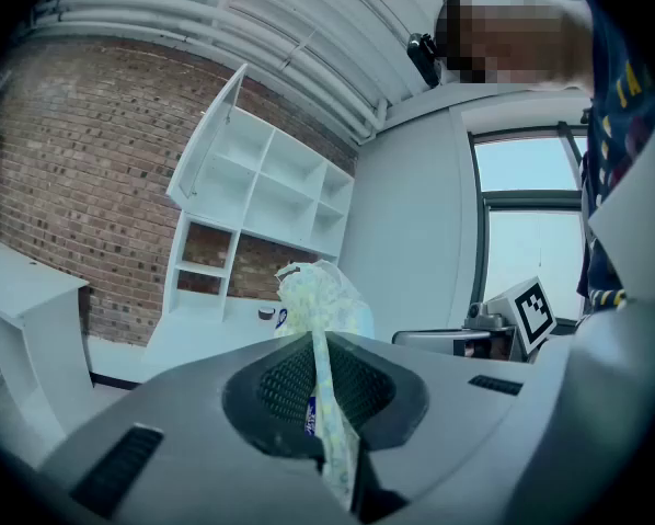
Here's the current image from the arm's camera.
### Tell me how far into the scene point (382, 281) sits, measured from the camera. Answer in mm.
It's 1314 mm away.

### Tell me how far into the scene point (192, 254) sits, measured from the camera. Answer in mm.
It's 865 mm away.

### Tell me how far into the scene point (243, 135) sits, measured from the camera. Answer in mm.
It's 855 mm away.

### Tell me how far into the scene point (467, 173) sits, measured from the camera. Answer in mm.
It's 938 mm away.

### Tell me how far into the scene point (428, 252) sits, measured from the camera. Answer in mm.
It's 1099 mm away.

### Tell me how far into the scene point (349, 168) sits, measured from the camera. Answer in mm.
It's 1709 mm away.

